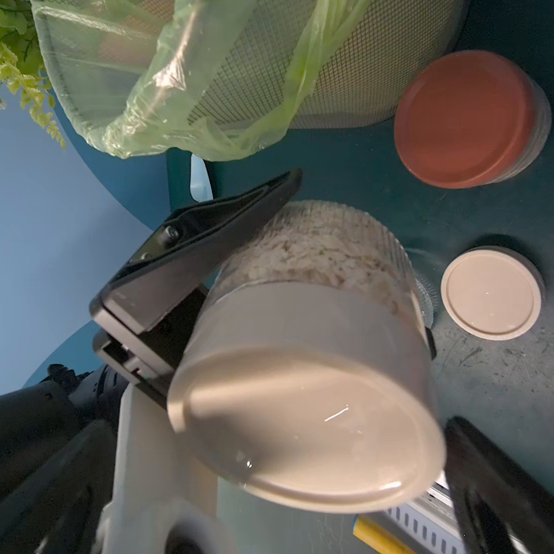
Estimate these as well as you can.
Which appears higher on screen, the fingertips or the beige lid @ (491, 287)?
the beige lid @ (491, 287)
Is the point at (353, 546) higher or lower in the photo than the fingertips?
lower
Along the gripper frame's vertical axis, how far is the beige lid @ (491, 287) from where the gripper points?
down 81 mm
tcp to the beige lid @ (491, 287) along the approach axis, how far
203 mm
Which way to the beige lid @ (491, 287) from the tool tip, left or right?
right
